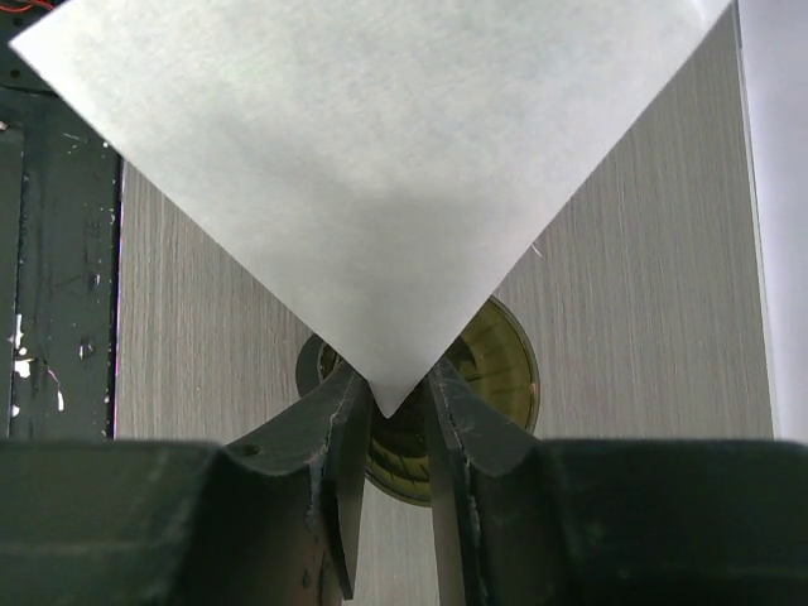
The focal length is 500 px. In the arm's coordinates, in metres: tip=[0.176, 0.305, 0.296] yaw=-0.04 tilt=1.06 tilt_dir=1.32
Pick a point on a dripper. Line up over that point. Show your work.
Dripper: pixel (505, 366)
Going straight down, the gripper lands at: (396, 362)
Error right in the picture ≈ 0.090 m
Error up in the picture ≈ 0.001 m
Picture right, in the arm's axes = (cos(yaw), sin(yaw)) = (cos(-0.04), sin(-0.04)) = (0.999, -0.040)
Picture up, in the arm's axes = (-sin(yaw), cos(yaw)) = (0.040, 0.999)
Move = error right · picture right + error up · picture up = 0.090 · (0.999, -0.040) + 0.001 · (0.040, 0.999) = (0.090, -0.003) m
New position = tip + move = (0.176, 0.305) + (0.090, -0.003) = (0.266, 0.302) m
Length of the move = √(0.090² + (-0.003)²) = 0.090 m
Already lined up (within 0.02 m)? 0.090 ≥ 0.02, so no
